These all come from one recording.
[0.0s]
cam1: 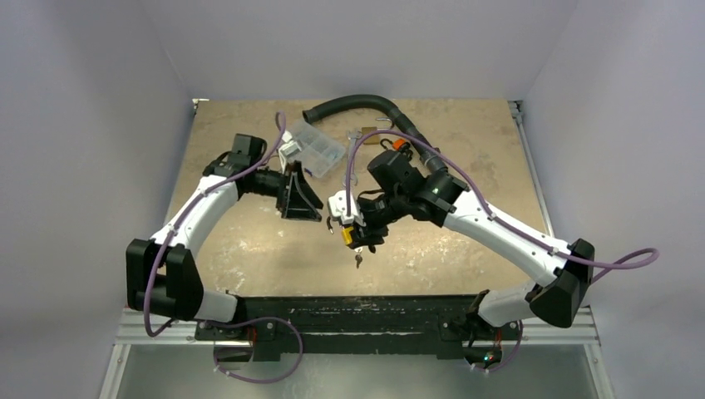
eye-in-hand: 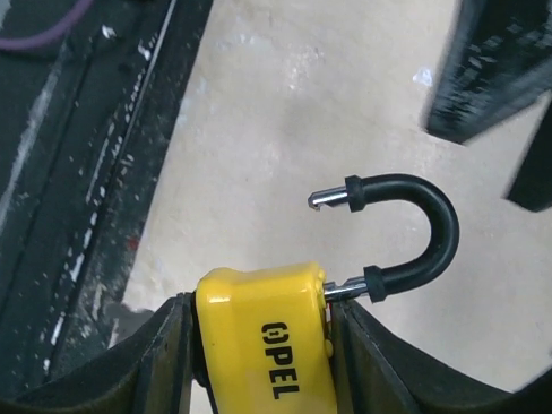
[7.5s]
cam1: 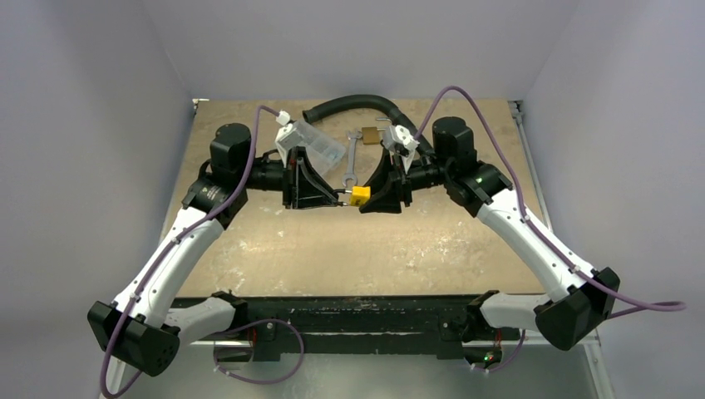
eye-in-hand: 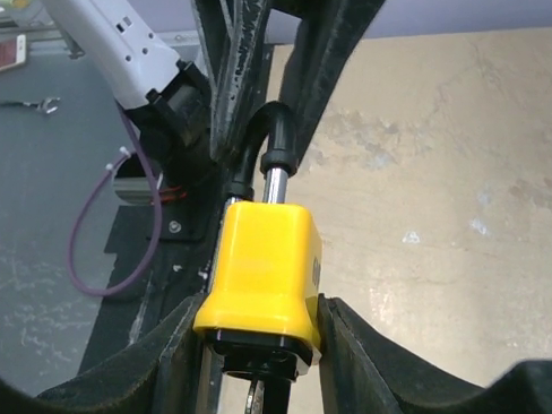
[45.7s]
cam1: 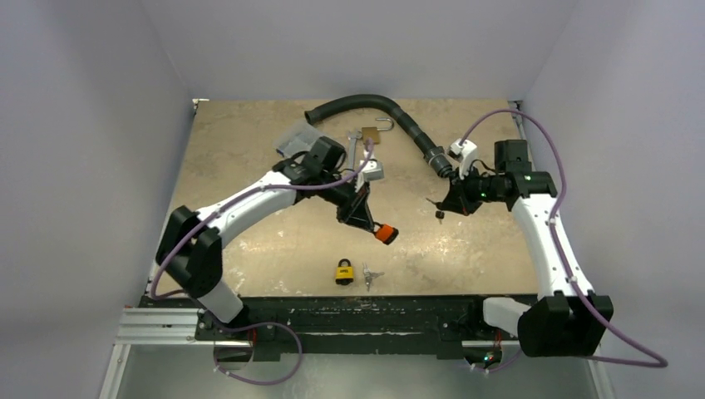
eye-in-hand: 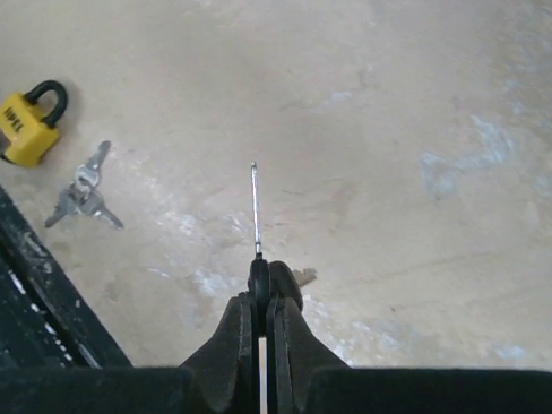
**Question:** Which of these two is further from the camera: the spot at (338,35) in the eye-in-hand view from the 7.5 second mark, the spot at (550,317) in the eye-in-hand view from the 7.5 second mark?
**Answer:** the spot at (550,317) in the eye-in-hand view from the 7.5 second mark

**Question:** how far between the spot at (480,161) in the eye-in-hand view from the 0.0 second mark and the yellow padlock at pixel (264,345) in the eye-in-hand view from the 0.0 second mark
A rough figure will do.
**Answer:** 325 mm

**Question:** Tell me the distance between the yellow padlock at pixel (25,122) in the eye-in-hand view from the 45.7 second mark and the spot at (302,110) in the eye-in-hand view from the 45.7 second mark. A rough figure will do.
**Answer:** 201 mm

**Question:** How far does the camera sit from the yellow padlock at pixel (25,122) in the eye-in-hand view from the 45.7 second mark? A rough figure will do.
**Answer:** 352 mm

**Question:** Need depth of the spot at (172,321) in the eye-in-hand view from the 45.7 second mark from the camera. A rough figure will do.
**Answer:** 350 mm

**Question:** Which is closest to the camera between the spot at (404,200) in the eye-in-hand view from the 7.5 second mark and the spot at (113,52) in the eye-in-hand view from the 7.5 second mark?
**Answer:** the spot at (113,52) in the eye-in-hand view from the 7.5 second mark

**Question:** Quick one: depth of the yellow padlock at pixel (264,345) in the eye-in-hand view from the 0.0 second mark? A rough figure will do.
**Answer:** 134 mm

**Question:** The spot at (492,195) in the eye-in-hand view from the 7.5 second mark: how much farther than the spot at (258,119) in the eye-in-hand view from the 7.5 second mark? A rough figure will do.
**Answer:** 377 mm

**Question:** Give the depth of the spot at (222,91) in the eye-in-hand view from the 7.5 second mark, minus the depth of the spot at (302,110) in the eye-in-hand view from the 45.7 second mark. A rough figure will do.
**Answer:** -170 mm

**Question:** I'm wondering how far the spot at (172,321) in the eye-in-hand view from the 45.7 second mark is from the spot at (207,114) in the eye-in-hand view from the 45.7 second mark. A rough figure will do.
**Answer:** 149 mm

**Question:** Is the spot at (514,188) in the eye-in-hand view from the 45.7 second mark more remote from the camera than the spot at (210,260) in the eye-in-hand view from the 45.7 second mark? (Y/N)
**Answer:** N

